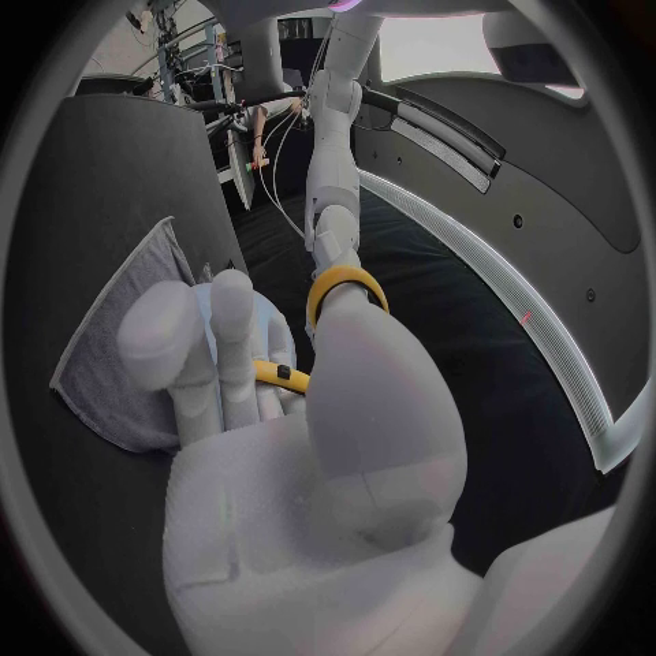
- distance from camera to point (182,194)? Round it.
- roughly 1 foot
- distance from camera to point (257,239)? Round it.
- roughly 6 feet
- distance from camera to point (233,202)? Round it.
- roughly 7 feet
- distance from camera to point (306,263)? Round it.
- roughly 5 feet
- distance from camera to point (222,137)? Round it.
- roughly 4 feet
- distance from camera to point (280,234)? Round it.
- roughly 6 feet
